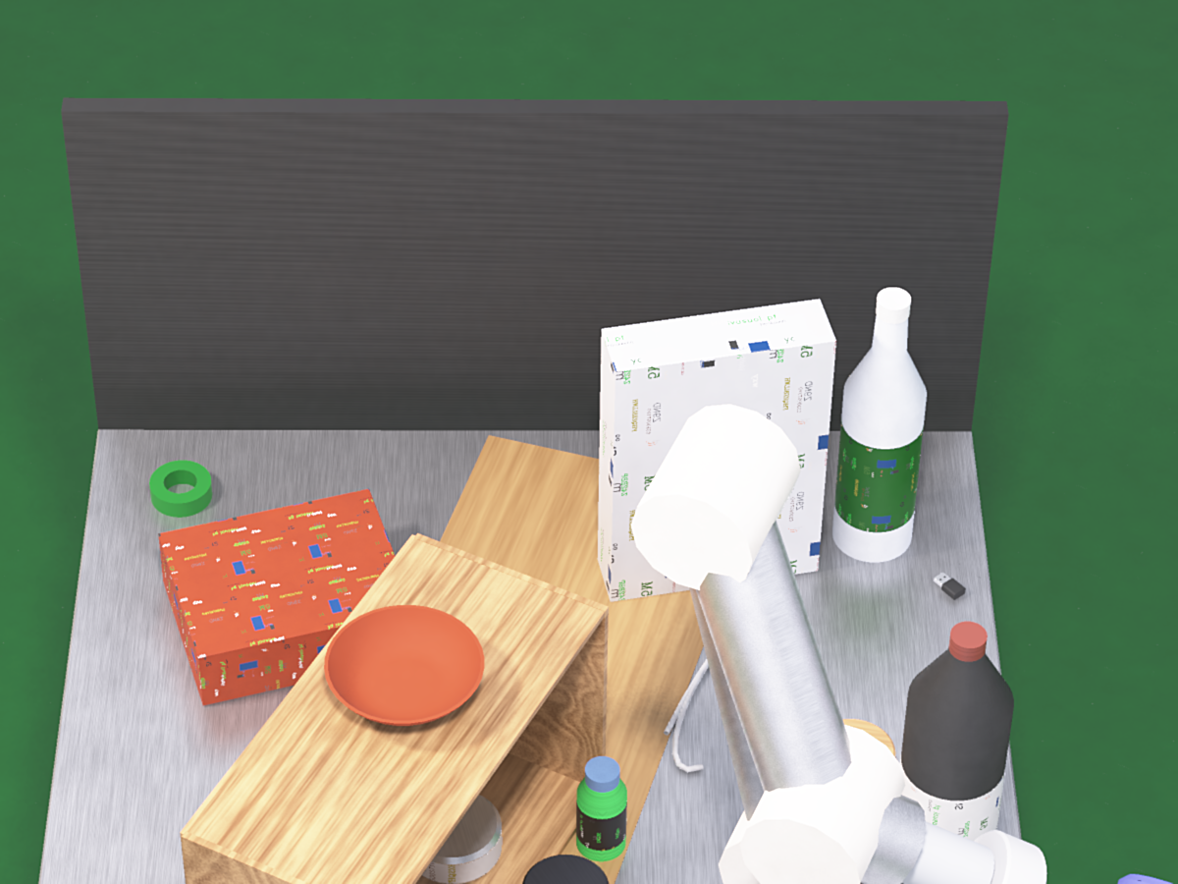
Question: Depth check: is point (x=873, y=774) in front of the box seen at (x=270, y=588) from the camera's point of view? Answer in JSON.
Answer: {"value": true}

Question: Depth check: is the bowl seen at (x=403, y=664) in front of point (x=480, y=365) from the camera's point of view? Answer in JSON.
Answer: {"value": true}

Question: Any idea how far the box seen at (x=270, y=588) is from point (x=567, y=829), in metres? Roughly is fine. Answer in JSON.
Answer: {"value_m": 0.4}

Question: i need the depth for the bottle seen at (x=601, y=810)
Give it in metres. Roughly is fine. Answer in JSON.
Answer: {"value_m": 3.1}

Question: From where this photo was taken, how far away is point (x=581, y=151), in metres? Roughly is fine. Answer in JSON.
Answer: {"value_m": 3.3}

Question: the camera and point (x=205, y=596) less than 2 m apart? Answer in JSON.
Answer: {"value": false}

